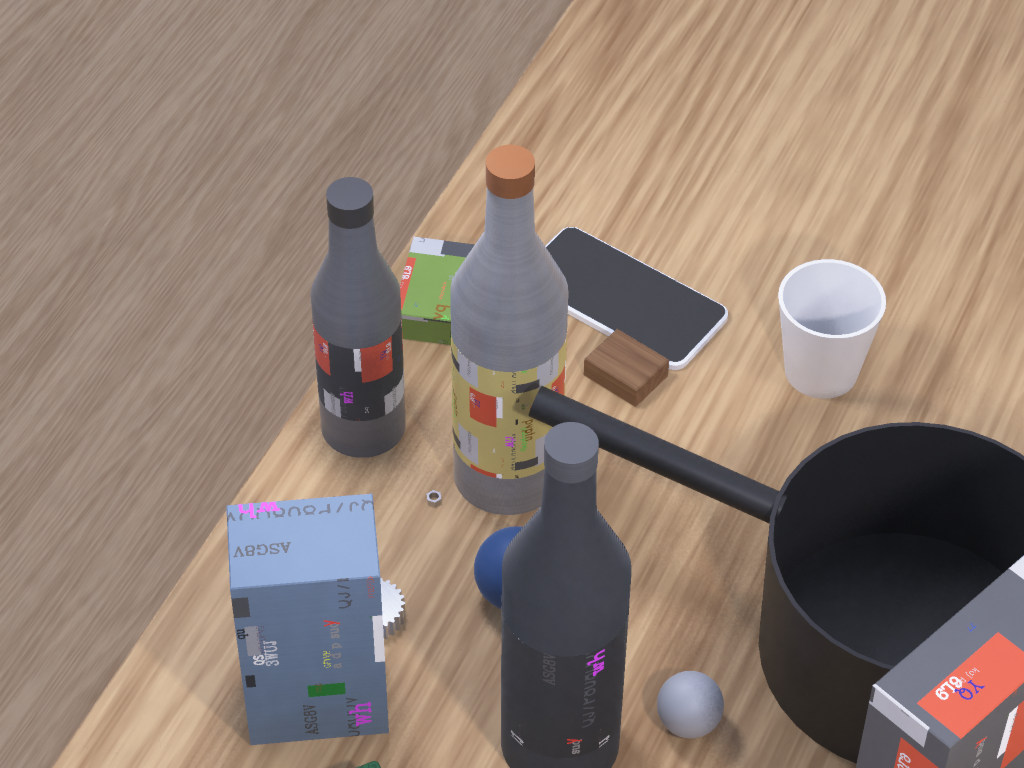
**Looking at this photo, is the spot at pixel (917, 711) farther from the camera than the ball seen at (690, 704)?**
No

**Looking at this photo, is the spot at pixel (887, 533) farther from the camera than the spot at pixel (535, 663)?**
Yes

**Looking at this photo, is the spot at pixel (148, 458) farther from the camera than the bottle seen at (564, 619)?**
Yes

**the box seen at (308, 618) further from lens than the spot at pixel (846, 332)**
No

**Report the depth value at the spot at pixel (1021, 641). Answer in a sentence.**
The depth is 1.33 metres.

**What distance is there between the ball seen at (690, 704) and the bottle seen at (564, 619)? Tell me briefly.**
0.17 metres or so.

